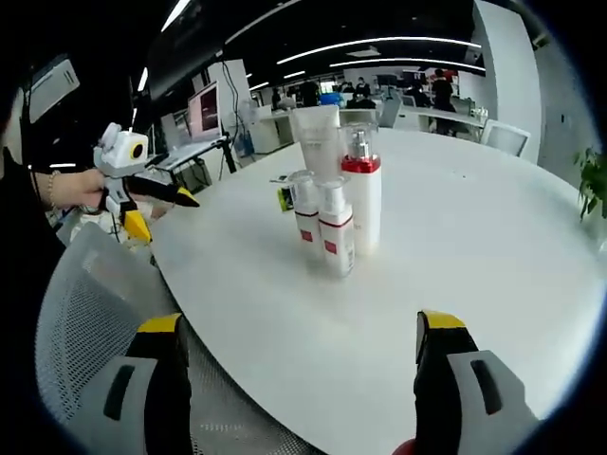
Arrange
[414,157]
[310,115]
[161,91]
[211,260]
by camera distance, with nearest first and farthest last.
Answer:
[310,115]
[211,260]
[414,157]
[161,91]

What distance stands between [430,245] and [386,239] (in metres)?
0.07

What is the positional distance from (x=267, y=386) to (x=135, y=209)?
0.25 m

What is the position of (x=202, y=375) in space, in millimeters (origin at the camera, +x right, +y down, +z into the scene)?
(-109, 164, 157)

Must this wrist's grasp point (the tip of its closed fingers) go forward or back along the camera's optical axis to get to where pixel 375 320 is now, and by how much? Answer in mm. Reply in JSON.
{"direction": "forward", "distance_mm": 54}

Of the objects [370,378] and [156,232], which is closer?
[370,378]

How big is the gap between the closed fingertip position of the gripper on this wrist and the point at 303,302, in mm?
96

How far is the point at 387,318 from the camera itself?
0.586 ft

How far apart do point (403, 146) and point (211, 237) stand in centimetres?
69.6

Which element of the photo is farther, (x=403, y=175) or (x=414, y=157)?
(x=414, y=157)

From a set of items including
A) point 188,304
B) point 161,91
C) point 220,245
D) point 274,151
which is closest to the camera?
point 188,304

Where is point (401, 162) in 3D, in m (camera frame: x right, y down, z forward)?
(0.290, -0.188, 0.503)

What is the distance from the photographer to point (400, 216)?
0.31 metres

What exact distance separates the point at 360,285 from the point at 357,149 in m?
0.15

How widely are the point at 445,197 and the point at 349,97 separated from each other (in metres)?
2.87

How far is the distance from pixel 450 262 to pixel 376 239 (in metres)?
0.11

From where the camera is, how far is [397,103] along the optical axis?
1.60 metres

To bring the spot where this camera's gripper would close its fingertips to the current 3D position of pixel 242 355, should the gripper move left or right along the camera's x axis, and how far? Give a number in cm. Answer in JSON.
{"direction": "left", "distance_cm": 7.2}

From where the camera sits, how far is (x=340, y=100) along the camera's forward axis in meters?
2.32

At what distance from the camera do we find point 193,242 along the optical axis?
0.37 m

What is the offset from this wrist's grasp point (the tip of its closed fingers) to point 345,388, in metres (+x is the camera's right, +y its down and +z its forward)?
(0.028, 0.086, 0.003)

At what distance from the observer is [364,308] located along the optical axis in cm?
19.6

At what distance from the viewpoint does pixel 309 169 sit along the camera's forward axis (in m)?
0.24

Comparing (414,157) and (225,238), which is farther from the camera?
(414,157)

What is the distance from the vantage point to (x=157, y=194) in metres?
0.27

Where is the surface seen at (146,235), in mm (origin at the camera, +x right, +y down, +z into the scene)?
(-177, 9, 181)

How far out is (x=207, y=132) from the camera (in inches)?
28.01
